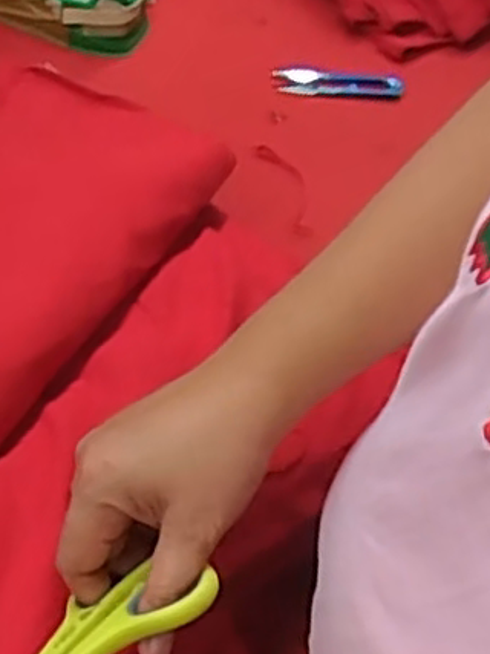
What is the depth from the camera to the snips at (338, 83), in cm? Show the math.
Opposite edges: (272, 79), (403, 91)
True size parallel to the image plane ≈ 11.0 cm
Size in the image = √((403 − 272)² + (91 − 79)²) = 132 px
Focal length ≈ 920 px
Depth = focal length × true size ÷ size in the image = 920 × 11.0 ÷ 132 = 76.7 cm
